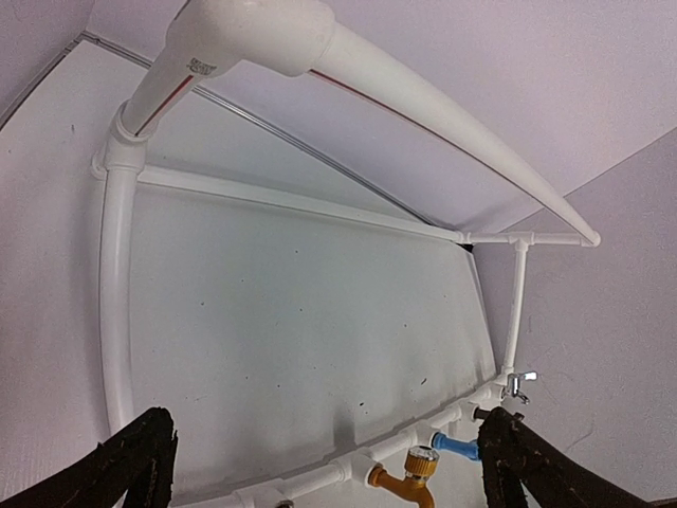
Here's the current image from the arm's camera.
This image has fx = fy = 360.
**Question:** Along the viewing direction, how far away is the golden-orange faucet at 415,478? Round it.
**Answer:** 0.36 m

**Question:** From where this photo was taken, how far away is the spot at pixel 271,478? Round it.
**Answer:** 0.37 m

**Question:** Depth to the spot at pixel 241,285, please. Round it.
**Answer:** 0.48 m

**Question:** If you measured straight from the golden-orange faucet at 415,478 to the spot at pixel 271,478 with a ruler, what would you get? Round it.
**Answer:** 0.17 m

